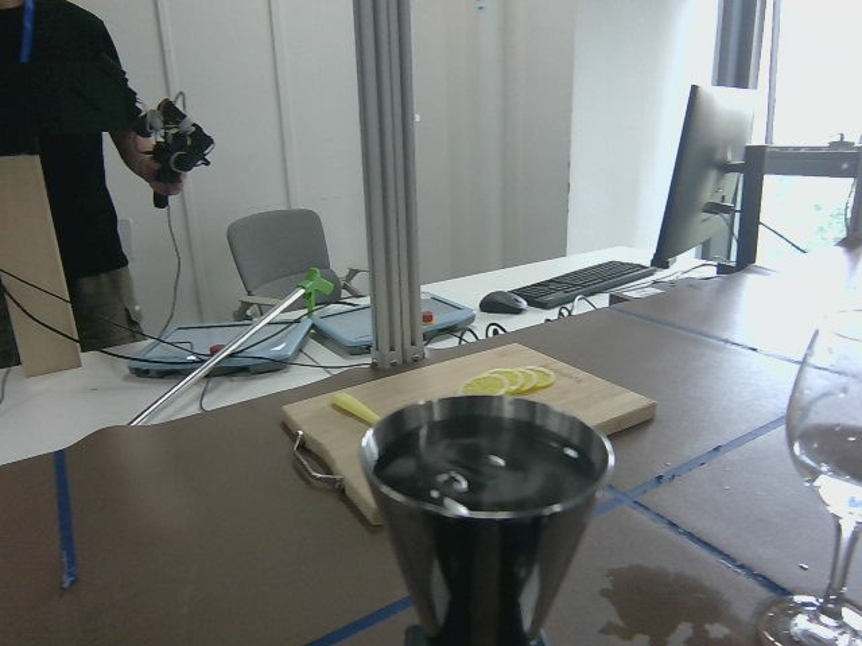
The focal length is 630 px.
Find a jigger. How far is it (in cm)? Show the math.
Pixel: (468, 532)
Edges: (384, 520), (587, 520)
Size in pixels = 587 - 384 = 203 px
Physical size: about 6.0 cm
Distance = focal length * physical size / size in pixels = 630 * 6.0 / 203 = 18.6 cm
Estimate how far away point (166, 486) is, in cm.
57.8
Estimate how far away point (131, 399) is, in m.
1.043
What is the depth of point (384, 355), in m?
0.806
